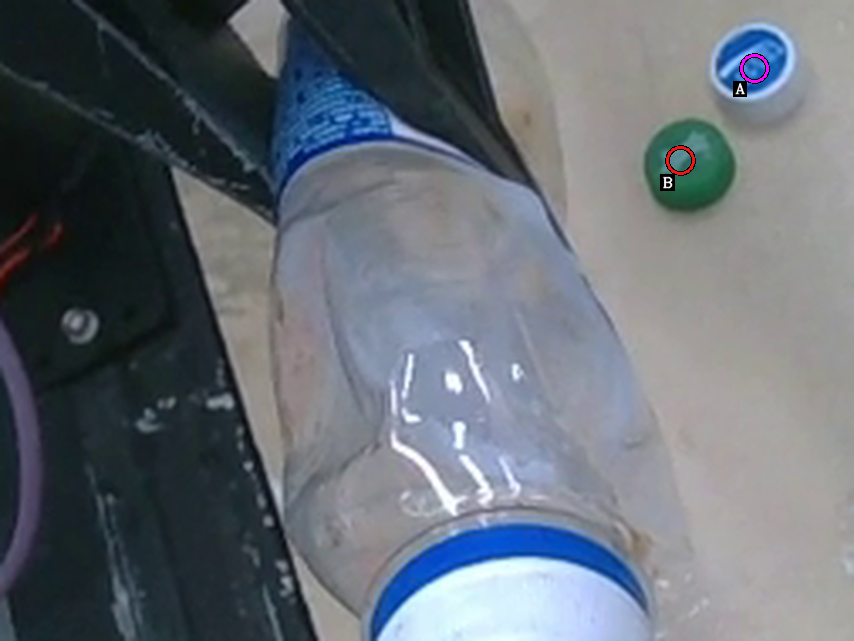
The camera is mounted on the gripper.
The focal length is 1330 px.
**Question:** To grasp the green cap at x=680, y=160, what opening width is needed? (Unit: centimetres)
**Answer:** approximately 3.0 cm

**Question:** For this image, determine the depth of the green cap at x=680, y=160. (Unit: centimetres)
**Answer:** approximately 44.0 cm

